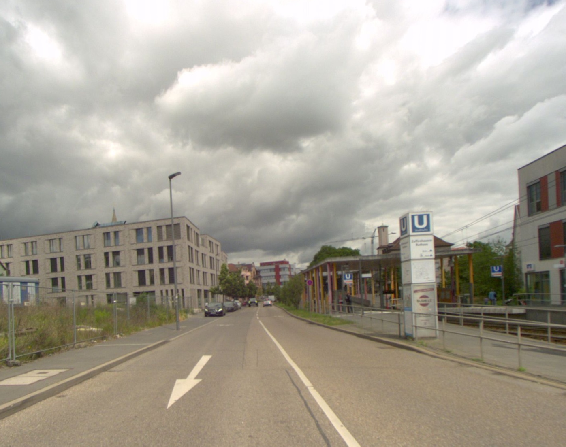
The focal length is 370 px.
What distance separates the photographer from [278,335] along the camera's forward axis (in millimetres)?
16776

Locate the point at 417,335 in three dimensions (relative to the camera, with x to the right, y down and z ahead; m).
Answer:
(4.06, 3.47, 11.67)

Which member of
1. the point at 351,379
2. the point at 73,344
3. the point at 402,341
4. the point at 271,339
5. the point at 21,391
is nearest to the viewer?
the point at 21,391

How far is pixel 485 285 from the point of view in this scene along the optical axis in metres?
54.6

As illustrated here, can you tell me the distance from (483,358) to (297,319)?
19929mm

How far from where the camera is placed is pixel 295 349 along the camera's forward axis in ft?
39.2

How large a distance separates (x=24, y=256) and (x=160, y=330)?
5557 cm

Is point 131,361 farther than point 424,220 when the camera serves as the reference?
No

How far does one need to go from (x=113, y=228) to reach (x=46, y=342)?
170 feet

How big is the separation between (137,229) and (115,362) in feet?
170

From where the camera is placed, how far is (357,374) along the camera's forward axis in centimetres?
794

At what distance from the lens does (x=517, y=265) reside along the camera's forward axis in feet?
175

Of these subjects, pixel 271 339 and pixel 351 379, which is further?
pixel 271 339

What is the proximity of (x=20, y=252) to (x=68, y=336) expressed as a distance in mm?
61735

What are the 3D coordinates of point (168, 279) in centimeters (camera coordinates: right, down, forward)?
(-1782, 845, 5451)

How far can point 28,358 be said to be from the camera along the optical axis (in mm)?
8052

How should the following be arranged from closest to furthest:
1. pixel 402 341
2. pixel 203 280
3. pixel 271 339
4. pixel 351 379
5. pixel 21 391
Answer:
1. pixel 21 391
2. pixel 351 379
3. pixel 402 341
4. pixel 271 339
5. pixel 203 280

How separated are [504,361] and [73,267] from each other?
62577 millimetres

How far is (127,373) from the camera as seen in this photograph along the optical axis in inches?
303

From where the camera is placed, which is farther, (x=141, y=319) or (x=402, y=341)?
(x=141, y=319)

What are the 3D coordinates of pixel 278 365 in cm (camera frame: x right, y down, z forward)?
(-12, 359, 901)

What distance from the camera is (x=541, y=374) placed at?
816cm

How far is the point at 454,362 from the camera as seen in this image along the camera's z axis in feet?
30.8
